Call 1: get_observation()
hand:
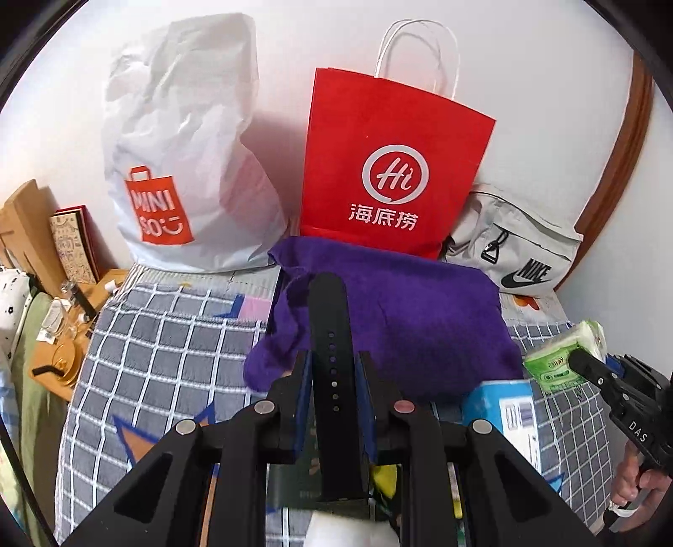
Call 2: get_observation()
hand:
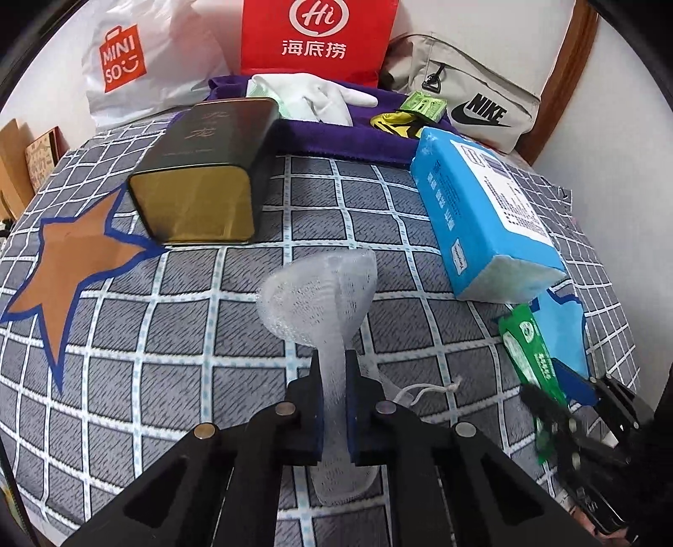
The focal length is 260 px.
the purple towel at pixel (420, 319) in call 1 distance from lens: 35.0 cm.
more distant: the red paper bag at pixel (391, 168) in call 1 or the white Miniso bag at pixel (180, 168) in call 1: The red paper bag.
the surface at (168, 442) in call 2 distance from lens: 9.2 cm.
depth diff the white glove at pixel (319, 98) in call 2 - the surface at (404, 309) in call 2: 6.1 cm.
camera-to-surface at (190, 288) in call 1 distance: 31.7 cm.
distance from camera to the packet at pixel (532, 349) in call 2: 13.8 cm.
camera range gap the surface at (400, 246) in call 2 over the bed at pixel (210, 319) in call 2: 5.3 cm.
